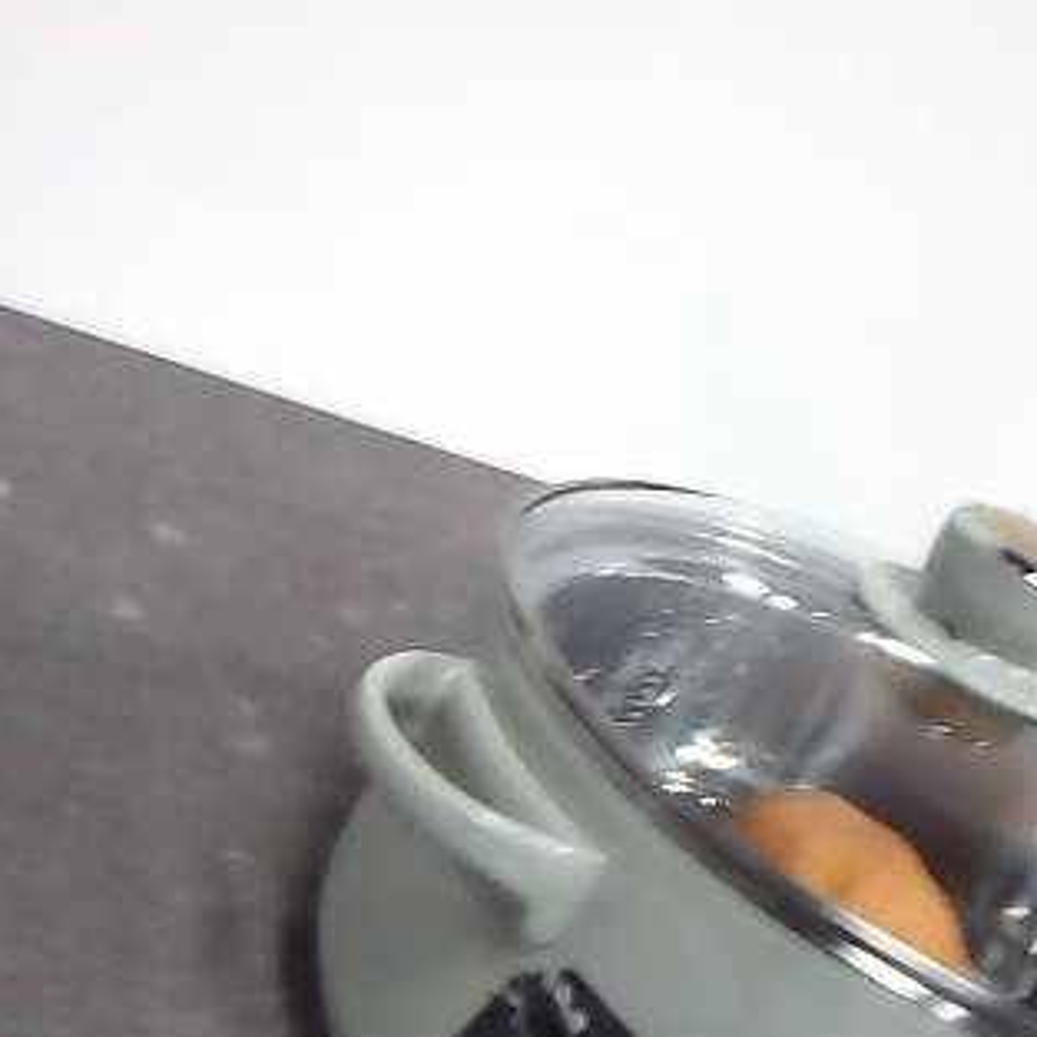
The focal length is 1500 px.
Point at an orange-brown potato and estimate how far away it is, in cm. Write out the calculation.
Location: (846, 856)
Edges: (756, 799), (959, 924)
Size in the image = √((959 − 756)² + (924 − 799)²) = 238 px
Real size ≈ 6.2 cm
Depth = focal length × real size ÷ size in the image = 1500 × 6.2 ÷ 238 = 39.1 cm
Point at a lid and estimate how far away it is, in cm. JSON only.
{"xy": [995, 912], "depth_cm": 43.7}
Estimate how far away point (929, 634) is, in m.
0.360
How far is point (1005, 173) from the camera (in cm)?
85.1
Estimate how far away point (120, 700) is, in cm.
50.3
